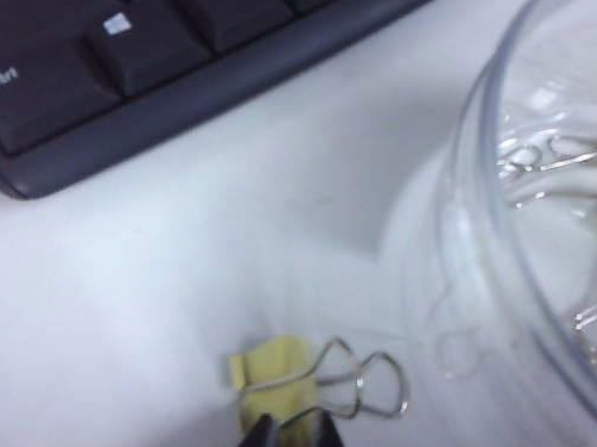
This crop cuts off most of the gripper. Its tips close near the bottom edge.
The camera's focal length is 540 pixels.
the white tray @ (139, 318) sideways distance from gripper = Left: 1.5 in
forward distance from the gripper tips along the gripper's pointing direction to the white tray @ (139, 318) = 1.2 in
